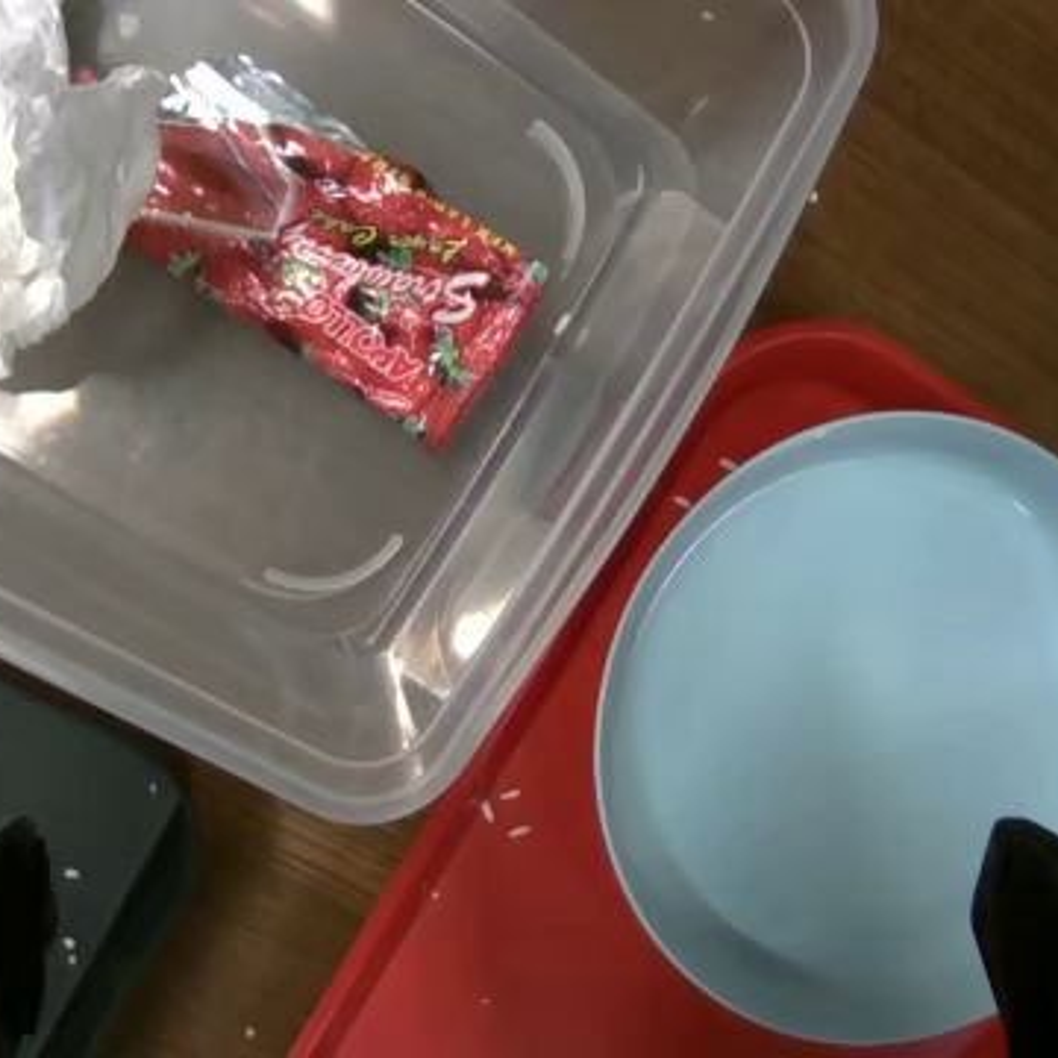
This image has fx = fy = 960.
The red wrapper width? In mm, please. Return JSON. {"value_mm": 52}
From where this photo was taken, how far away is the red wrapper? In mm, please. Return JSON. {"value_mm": 236}
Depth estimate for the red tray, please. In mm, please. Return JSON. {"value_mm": 277}
